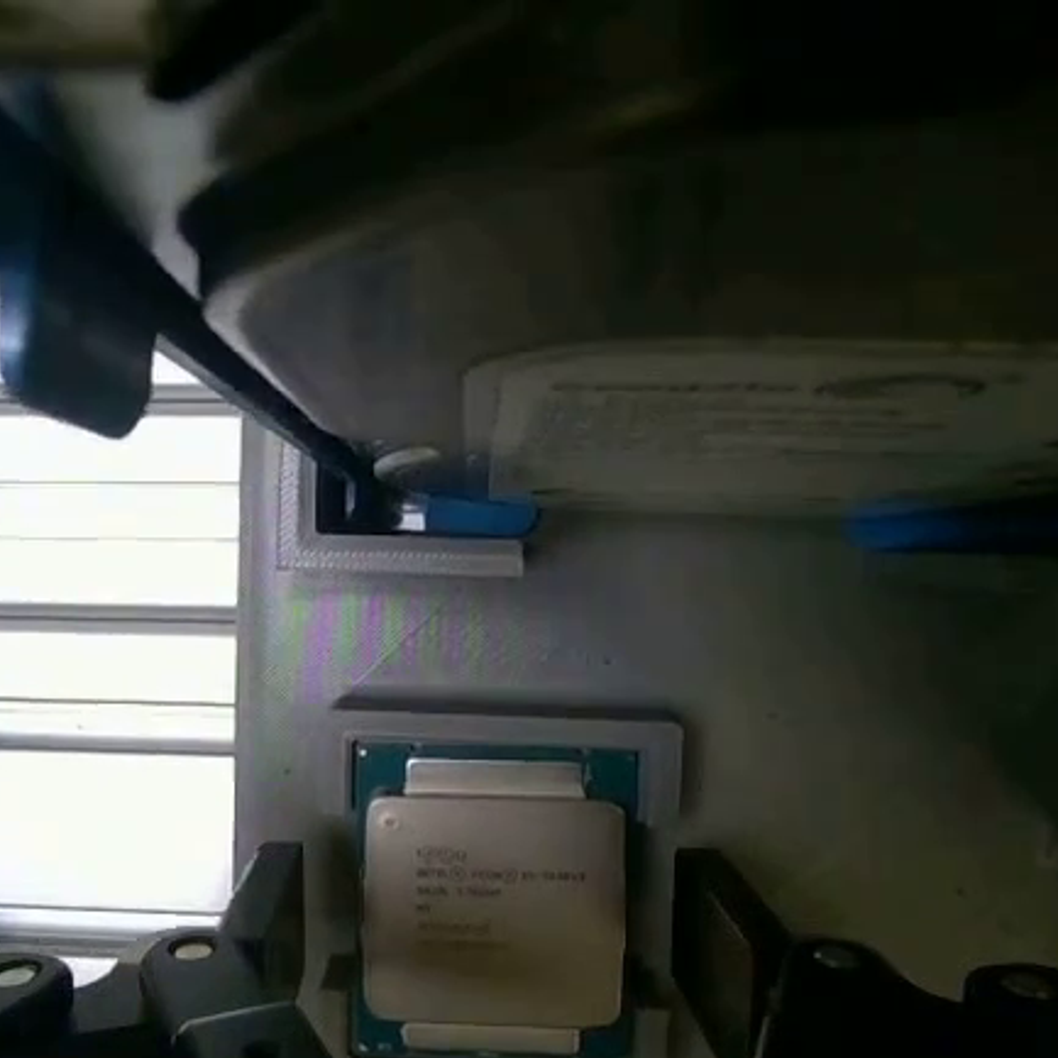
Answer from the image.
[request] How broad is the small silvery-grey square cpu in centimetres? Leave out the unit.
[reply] 4
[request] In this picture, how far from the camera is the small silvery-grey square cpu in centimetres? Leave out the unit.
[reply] 15
